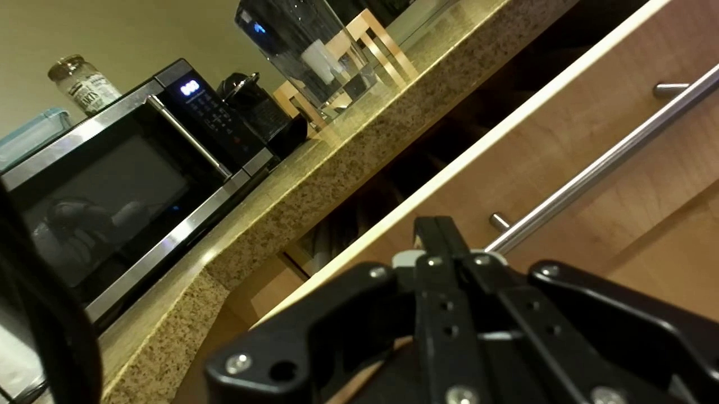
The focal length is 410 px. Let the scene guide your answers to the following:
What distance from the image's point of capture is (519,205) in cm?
26.9

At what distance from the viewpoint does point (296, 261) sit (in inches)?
18.59

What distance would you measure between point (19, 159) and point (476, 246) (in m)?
0.757

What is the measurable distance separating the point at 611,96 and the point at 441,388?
249 millimetres

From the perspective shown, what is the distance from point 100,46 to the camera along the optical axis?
3.068 metres

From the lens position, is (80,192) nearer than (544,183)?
No

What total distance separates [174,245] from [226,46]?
13.790 ft

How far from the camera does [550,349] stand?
0.268 feet

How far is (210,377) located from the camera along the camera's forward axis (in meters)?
0.080

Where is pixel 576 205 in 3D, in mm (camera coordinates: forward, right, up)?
(263, 137, -1)

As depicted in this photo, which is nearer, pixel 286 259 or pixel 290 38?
pixel 286 259

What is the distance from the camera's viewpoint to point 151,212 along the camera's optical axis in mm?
771

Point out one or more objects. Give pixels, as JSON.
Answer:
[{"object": "bar handle", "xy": [607, 159]}]

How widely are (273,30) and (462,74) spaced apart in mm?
509

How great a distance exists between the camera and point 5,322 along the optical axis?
0.656 m

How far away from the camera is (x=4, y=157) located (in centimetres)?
69.0

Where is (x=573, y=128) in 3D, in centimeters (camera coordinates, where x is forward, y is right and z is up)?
(25.6, 13.2, 4.7)

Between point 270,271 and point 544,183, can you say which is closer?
point 544,183
